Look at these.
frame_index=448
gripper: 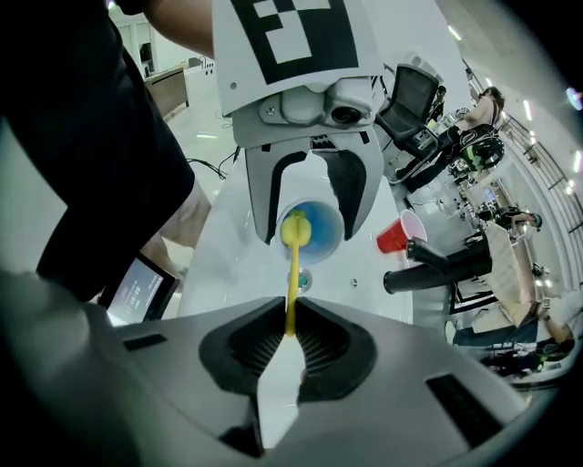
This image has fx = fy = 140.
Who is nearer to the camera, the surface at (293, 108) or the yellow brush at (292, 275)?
The surface at (293, 108).
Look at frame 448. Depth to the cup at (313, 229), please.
172 millimeters.
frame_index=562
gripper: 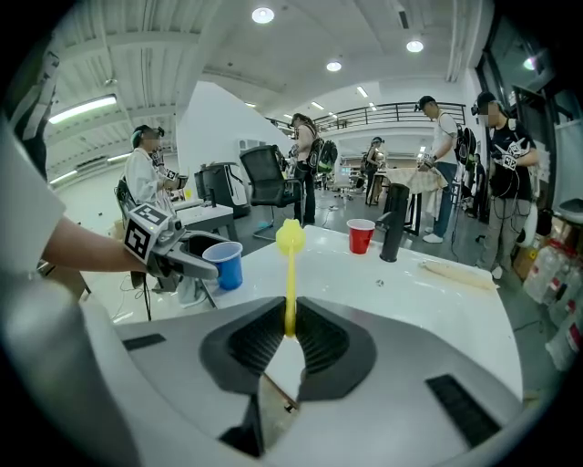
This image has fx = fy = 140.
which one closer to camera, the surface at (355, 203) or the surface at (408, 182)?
The surface at (408, 182).
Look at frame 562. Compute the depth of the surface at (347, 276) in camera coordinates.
282 millimeters.
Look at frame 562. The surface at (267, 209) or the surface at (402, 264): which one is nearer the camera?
The surface at (402, 264).
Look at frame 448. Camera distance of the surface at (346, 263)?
237 millimeters.
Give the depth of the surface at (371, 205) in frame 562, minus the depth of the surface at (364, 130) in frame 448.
2827 millimeters.
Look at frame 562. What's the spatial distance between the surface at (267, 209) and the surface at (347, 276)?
2682 millimeters.
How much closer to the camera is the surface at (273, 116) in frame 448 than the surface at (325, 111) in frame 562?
4516 millimeters.
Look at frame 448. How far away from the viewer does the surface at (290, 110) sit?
70 millimeters.
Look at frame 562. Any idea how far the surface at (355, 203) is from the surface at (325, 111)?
4582 millimeters.
